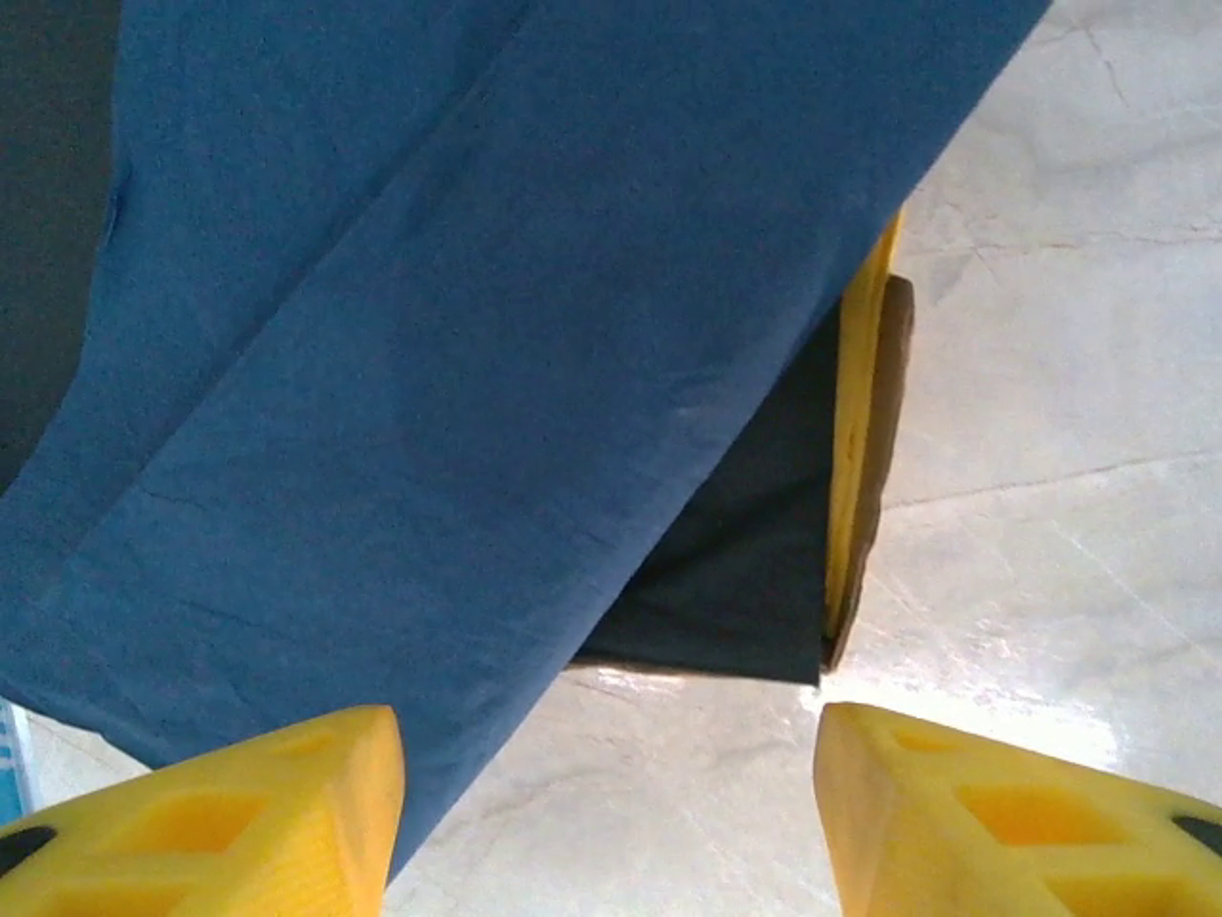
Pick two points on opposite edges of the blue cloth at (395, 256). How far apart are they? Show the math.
Real size ≈ 12.7 cm
Opposite edges: (119, 58), (704, 478)
Apparent size = sqrt((704 - 119)^2 + (478 - 58)^2) = 720 px
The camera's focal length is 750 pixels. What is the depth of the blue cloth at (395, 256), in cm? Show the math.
Depth = focal length * real size / apparent size = 750 * 12.7 / 720 = 13.2 cm
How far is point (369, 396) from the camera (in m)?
0.134
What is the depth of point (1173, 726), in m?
0.169
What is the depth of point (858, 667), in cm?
18.0
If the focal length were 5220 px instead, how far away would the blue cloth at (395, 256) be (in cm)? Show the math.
Depth = focal length * real size / apparent size = 5220 * 12.7 / 720 = 92.1 cm
